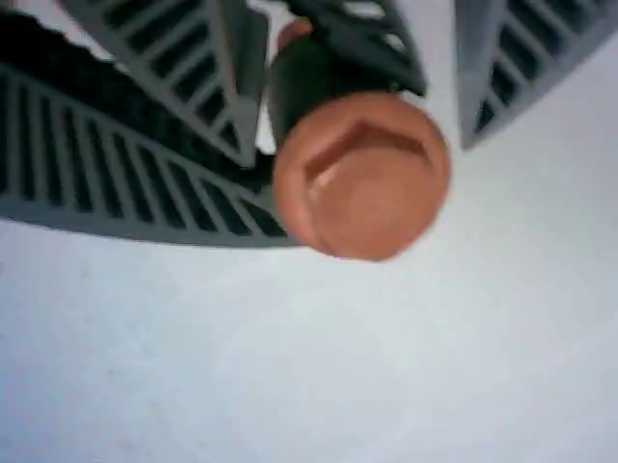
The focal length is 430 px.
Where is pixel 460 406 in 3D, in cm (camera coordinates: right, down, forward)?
(9.0, 10.3, 25.9)

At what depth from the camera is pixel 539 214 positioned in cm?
29.4

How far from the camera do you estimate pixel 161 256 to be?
27.2cm

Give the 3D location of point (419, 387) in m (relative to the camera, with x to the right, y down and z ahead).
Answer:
(0.066, 0.093, 0.261)

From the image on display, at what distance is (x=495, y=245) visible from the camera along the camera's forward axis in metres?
0.287

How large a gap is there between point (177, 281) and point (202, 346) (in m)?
0.043

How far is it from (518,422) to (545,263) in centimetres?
10.1

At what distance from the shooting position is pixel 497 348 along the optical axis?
0.884ft

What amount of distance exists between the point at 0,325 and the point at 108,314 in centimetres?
6.2

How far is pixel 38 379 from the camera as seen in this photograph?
25.0cm

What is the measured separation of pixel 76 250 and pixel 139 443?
0.120 m

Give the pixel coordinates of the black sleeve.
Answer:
(299, 82)

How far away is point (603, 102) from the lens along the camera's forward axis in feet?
1.054

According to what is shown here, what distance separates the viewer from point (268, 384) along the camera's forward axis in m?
0.256

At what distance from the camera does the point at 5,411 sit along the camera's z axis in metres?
0.245
